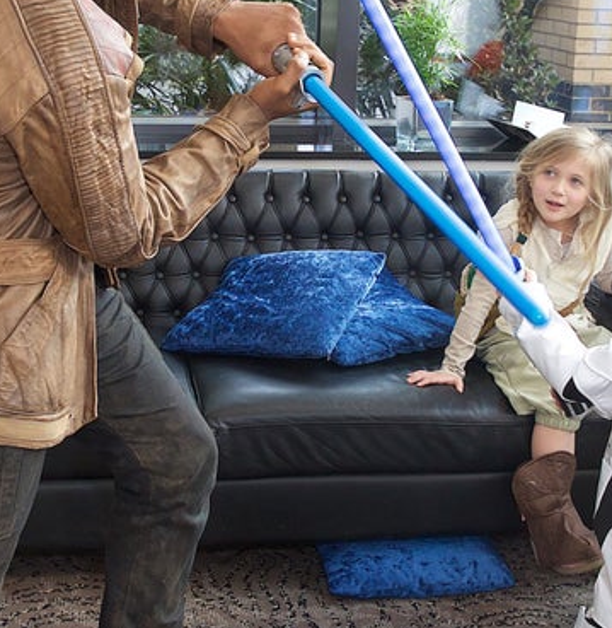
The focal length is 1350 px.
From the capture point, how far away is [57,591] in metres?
3.06

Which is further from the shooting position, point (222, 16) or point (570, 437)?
point (570, 437)

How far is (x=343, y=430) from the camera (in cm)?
304

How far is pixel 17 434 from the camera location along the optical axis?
6.05ft

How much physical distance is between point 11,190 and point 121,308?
0.41 m

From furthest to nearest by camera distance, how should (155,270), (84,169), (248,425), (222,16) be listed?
(155,270) > (248,425) > (222,16) > (84,169)

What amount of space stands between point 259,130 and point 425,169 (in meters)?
2.14

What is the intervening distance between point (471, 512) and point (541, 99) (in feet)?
5.89

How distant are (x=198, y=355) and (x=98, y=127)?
1.76 metres

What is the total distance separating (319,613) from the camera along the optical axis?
2996 millimetres

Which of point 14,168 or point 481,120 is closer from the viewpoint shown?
point 14,168

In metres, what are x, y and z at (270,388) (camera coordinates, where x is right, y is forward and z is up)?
(-0.08, 3.10, -0.17)

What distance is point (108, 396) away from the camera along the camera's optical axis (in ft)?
6.82

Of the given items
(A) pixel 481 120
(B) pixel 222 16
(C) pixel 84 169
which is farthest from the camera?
(A) pixel 481 120

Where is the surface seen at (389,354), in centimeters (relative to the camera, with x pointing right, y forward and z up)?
(20, 330, -10)

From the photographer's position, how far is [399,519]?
3129 millimetres

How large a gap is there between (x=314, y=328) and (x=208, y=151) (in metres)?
1.39

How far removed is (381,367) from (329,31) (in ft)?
4.53

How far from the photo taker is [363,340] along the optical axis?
3279 mm

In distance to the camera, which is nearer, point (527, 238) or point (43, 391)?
point (43, 391)

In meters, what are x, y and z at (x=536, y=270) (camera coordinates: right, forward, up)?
(0.55, 3.27, 0.10)

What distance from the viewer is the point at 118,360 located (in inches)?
81.1

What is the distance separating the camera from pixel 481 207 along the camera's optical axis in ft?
6.39
